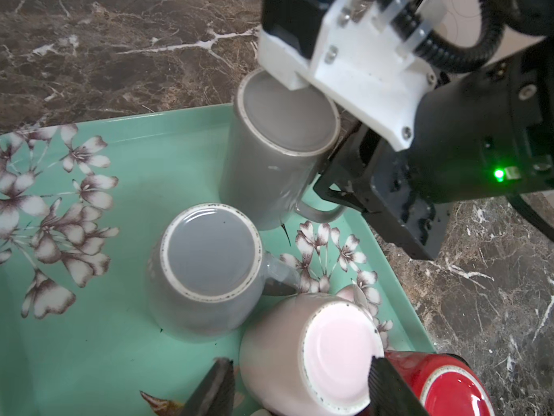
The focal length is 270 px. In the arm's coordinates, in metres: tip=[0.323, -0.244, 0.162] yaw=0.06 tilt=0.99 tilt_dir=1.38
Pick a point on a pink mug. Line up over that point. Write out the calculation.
Pink mug: at (336, 346)
Spot straight below the gripper: (245, 370)
Gap right in the image ≈ 0.037 m
Gap up in the image ≈ 0.011 m
Image right, in the arm's axes = (cos(yaw), sin(yaw)) = (cos(0.06), sin(0.06)) = (0.998, 0.060)
Image up, in the arm's axes = (-sin(yaw), cos(yaw)) = (-0.060, 0.998)
Move = gap right × image right + gap up × image up = 0.037 × (0.998, 0.060) + 0.011 × (-0.060, 0.998) = (0.036, 0.013) m
Goal = tip + move = (0.323, -0.244) + (0.036, 0.013) = (0.359, -0.231) m
Length of the move = √(0.036² + 0.013²) = 0.038 m
Already lined up (within 0.02 m)? 0.038 ≥ 0.02, so no
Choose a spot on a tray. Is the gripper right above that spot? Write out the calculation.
Tray: at (106, 333)
Spot straight below the gripper: (245, 370)
Gap right in the image ≈ -0.096 m
Gap up in the image ≈ 0.022 m
Image right, in the arm's axes = (cos(yaw), sin(yaw)) = (cos(0.06), sin(0.06)) = (0.998, 0.060)
Image up, in the arm's axes = (-sin(yaw), cos(yaw)) = (-0.060, 0.998)
Move = gap right × image right + gap up × image up = -0.096 × (0.998, 0.060) + 0.022 × (-0.060, 0.998) = (-0.097, 0.016) m
Goal = tip + move = (0.323, -0.244) + (-0.097, 0.016) = (0.226, -0.228) m
Length of the move = √((-0.097)² + 0.016²) = 0.098 m
Lined up (within 0.02 m)? 0.098 ≥ 0.02, so no
